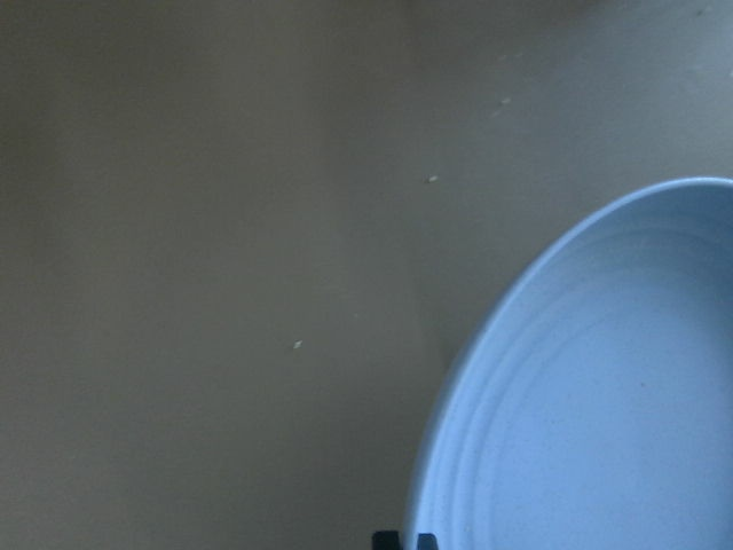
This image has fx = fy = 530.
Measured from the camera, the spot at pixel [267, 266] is 0.235 m away.
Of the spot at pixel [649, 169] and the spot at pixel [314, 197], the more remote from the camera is the spot at pixel [649, 169].
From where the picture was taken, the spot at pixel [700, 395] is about 0.216 m away.
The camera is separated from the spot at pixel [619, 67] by 0.281 m.
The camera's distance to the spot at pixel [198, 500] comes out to 0.230 m.
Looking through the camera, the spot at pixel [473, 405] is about 0.183 m away.
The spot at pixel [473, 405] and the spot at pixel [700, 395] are 0.105 m apart.
